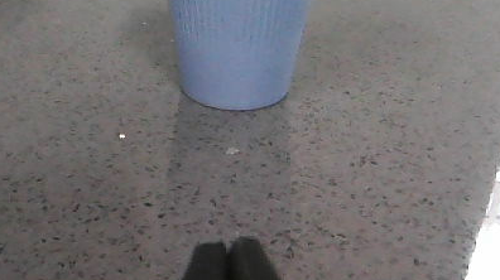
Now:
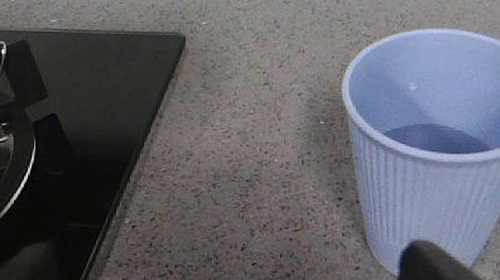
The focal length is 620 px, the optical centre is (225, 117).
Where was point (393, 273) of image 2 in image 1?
[206, 104]
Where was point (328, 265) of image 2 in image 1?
[139, 101]
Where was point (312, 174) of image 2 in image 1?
[130, 51]
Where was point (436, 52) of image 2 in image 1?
out of view
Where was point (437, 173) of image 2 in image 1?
out of view
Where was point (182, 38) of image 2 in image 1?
out of view
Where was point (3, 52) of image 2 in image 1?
out of view
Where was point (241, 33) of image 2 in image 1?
out of view
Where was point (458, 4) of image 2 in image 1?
out of view
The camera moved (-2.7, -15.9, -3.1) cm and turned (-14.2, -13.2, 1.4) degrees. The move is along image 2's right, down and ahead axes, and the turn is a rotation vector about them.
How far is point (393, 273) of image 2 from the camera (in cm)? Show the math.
In image 1: (206, 104)
Lens distortion: small
Corrected for the turn = (206, 104) rotated by (14.2, 13.2, -1.4) degrees = (351, -58)
Parallax in y = -58 - 273 = -331 px
Pixels from centre = -58 - 117 = -175 px
Depth = (focal length * move down - pixels from centre * move ahead) / parallax = (620 * (-15.9) - (-175) * (-3.1)) / (-331) = (-9858 - 542.5) / (-331) = -10400.5 / (-331) = 31.4 cm
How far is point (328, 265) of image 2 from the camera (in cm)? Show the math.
In image 1: (139, 101)
Lens distortion: small
Corrected for the turn = (139, 101) rotated by (14.2, 13.2, -1.4) degrees = (280, -57)
Parallax in y = -57 - 265 = -322 px
Pixels from centre = -57 - 117 = -174 px
Depth = (focal length * move down - pixels from centre * move ahead) / parallax = (620 * (-15.9) - (-174) * (-3.1)) / (-322) = (-9858 - 539.4) / (-322) = -10397.4 / (-322) = 32.3 cm
